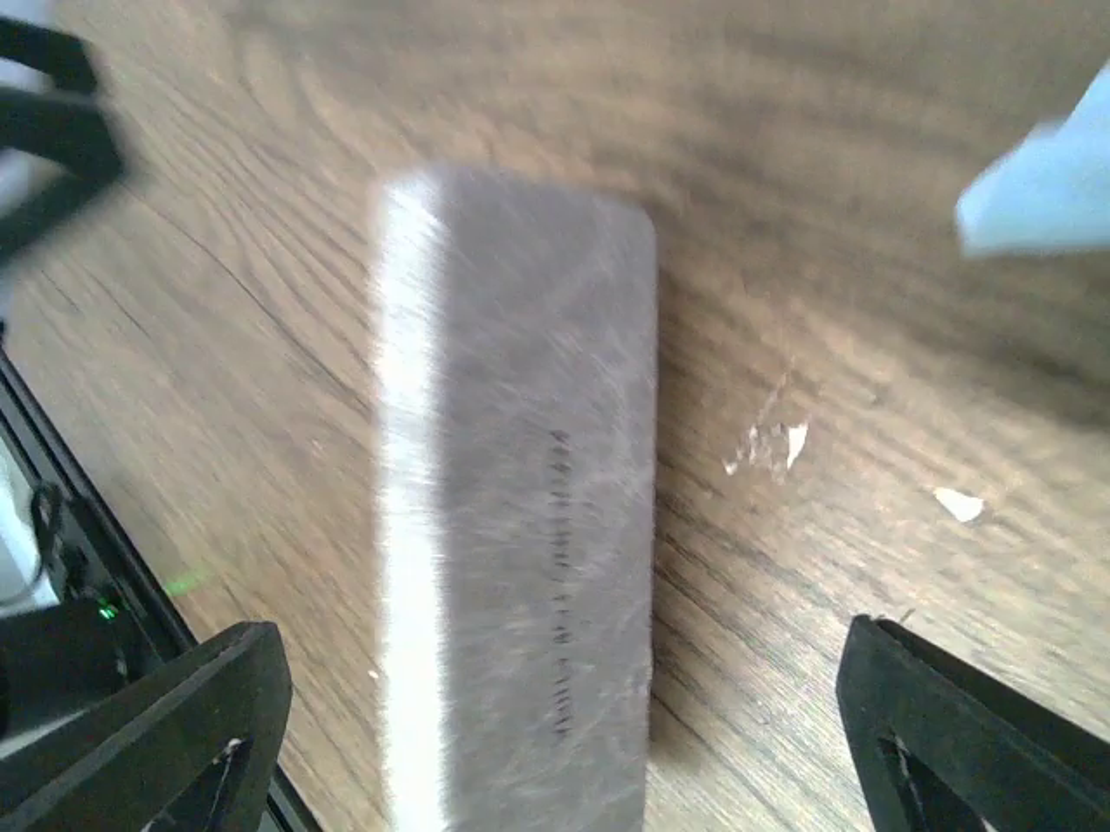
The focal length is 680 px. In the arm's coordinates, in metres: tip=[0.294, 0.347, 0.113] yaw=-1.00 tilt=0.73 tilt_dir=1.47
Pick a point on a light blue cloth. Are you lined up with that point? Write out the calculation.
Light blue cloth: pixel (1038, 200)
Going straight down, the gripper lands at: (770, 549)
Offset right in the picture: about 0.055 m
Offset up in the picture: about 0.067 m
Picture right, in the arm's axes = (cos(yaw), sin(yaw)) = (cos(-1.00), sin(-1.00)) = (0.540, -0.841)
Picture up, in the arm's axes = (-sin(yaw), cos(yaw)) = (0.841, 0.540)
Move = offset right * picture right + offset up * picture up = 0.055 * (0.540, -0.841) + 0.067 * (0.841, 0.540) = (0.086, -0.010) m
Goal = tip + move = (0.294, 0.347) + (0.086, -0.010) = (0.380, 0.337) m
Distance to move = sqrt(0.086^2 + (-0.010)^2) = 0.087 m
Lined up (within 0.02 m)? 0.087 >= 0.02, so no
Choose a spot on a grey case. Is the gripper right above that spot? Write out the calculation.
Grey case: pixel (514, 285)
Going straight down, the gripper lands at: (770, 549)
Offset right in the picture: about -0.024 m
Offset up in the picture: about 0.058 m
Picture right, in the arm's axes = (cos(yaw), sin(yaw)) = (cos(-1.00), sin(-1.00)) = (0.540, -0.841)
Picture up, in the arm's axes = (-sin(yaw), cos(yaw)) = (0.841, 0.540)
Move = offset right * picture right + offset up * picture up = -0.024 * (0.540, -0.841) + 0.058 * (0.841, 0.540) = (0.036, 0.052) m
Goal = tip + move = (0.294, 0.347) + (0.036, 0.052) = (0.330, 0.399) m
Distance to move = sqrt(0.036^2 + 0.052^2) = 0.063 m
Lined up (within 0.02 m)? 0.063 >= 0.02, so no
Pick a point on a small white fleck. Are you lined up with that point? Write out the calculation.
Small white fleck: pixel (965, 507)
Going straight down, the gripper lands at: (770, 549)
Offset right in the picture: about 0.042 m
Offset up in the picture: about 0.014 m
Picture right, in the arm's axes = (cos(yaw), sin(yaw)) = (cos(-1.00), sin(-1.00)) = (0.540, -0.841)
Picture up, in the arm's axes = (-sin(yaw), cos(yaw)) = (0.841, 0.540)
Move = offset right * picture right + offset up * picture up = 0.042 * (0.540, -0.841) + 0.014 * (0.841, 0.540) = (0.034, -0.028) m
Goal = tip + move = (0.294, 0.347) + (0.034, -0.028) = (0.328, 0.319) m
Distance to move = sqrt(0.034^2 + (-0.028)^2) = 0.044 m
Lined up (within 0.02 m)? 0.044 >= 0.02, so no
